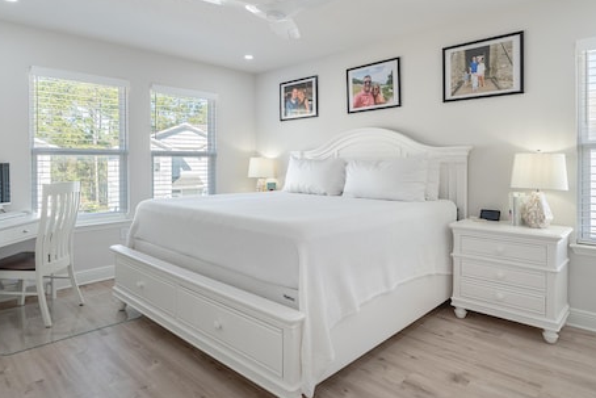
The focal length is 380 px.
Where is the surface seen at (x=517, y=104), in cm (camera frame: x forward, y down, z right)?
(306, -78, 181)

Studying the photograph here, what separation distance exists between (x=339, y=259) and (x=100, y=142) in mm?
3146

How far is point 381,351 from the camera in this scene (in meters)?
2.53

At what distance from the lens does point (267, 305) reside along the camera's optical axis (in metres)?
1.94

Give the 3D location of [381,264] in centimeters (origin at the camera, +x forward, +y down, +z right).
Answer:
(237, 40, 51)

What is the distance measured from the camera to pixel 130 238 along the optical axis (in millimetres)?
3157

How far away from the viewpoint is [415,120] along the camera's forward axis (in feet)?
12.2

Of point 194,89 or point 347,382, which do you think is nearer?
point 347,382

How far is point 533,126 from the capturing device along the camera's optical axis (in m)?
2.99

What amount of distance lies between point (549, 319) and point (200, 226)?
2.41 m

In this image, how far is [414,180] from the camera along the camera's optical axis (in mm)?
3230

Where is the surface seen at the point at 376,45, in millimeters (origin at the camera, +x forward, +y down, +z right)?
(3939, -1654, 838)

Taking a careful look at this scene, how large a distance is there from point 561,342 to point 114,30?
14.7 feet

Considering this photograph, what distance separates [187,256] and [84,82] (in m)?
2.44

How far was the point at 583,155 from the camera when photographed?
9.25 ft

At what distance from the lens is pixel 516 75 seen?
3.03 metres

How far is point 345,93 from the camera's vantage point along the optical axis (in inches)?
169

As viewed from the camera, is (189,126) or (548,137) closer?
(548,137)

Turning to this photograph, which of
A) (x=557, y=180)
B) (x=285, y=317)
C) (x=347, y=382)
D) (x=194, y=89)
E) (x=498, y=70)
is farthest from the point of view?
(x=194, y=89)

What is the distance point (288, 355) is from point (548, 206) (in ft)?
7.47

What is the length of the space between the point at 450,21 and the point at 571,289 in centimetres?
241

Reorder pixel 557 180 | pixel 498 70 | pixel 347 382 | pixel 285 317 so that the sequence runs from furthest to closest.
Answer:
pixel 498 70, pixel 557 180, pixel 347 382, pixel 285 317

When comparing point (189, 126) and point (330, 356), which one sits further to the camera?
point (189, 126)
